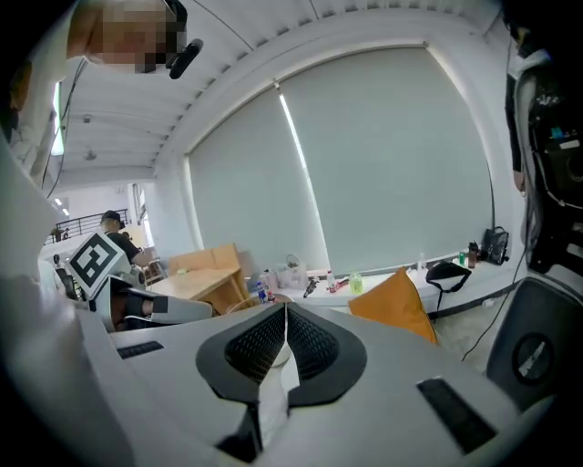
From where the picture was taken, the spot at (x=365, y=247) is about 1098 millimetres away.
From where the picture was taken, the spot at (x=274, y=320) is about 87 millimetres away.
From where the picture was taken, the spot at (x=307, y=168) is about 1141 millimetres away.
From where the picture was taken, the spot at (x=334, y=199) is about 1114 millimetres away.
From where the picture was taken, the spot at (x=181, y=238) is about 1850 millimetres away.
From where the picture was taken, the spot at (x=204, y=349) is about 45 millimetres away.
